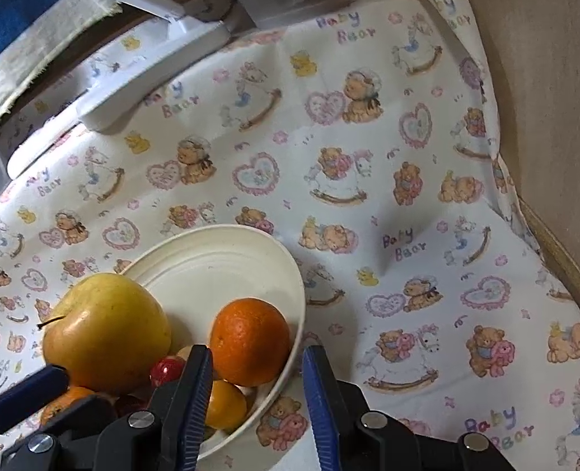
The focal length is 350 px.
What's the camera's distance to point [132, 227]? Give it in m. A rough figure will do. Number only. 0.28
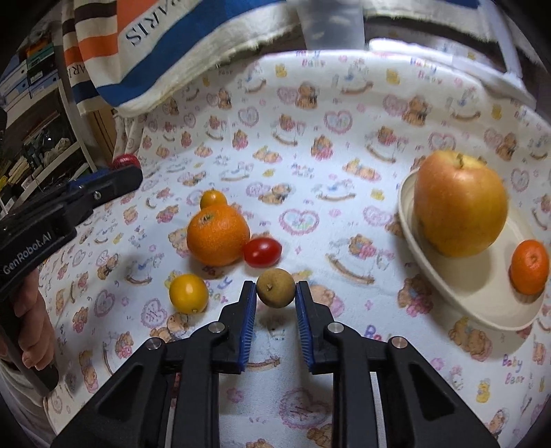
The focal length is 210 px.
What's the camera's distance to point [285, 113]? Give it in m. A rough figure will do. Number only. 0.25
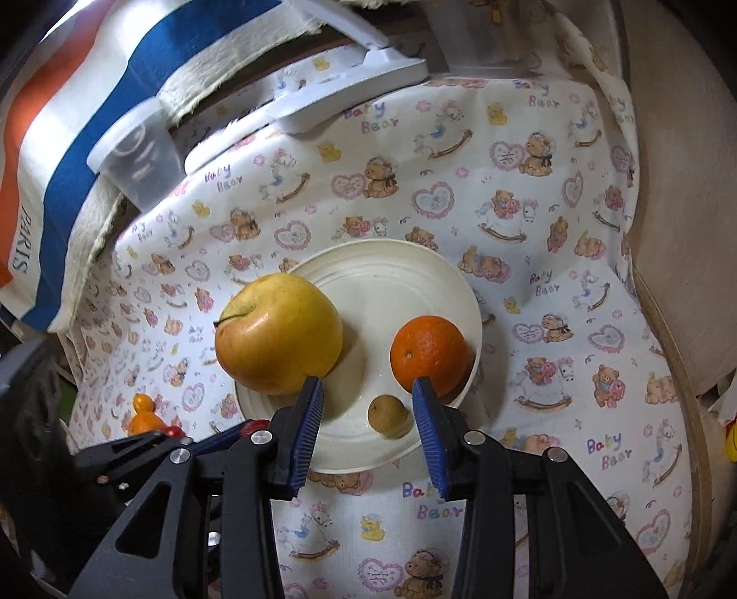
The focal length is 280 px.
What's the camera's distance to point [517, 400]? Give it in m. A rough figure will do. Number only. 0.17
